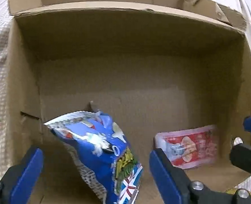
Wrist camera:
The actual distance between the blue snack bag at <108, 158> and the point at <124, 60> is close to 14.8 cm.
Along the camera's viewing axis, the blue snack bag at <108, 158> is 13.8 cm out.
The open cardboard box at <26, 81> is at a depth of 14.9 cm.
The scene depth at the point at <148, 57> is 25.3 cm.
